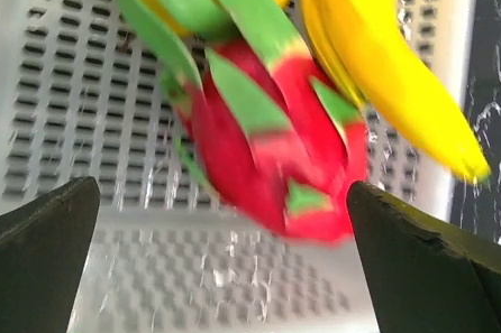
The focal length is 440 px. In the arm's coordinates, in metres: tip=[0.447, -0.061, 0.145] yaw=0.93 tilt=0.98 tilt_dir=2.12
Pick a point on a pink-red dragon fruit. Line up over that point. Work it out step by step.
Pink-red dragon fruit: pixel (280, 141)
Spot straight below the gripper: (123, 168)
Offset right in the image ≈ 0.046 m
Offset up in the image ≈ 0.017 m
Image right, in the arm's axes = (cos(yaw), sin(yaw)) = (cos(0.93), sin(0.93)) = (0.598, 0.802)
Image up, in the arm's axes = (-sin(yaw), cos(yaw)) = (-0.802, 0.598)
Move = offset right · image right + offset up · image up = 0.046 · (0.598, 0.802) + 0.017 · (-0.802, 0.598) = (0.014, 0.047) m
Target = tip + move = (0.447, -0.061) + (0.014, 0.047) = (0.461, -0.014) m
Length of the move = √(0.014² + 0.047²) = 0.049 m
Lined up before the move (within 0.02 m)? 0.049 ≥ 0.02, so no
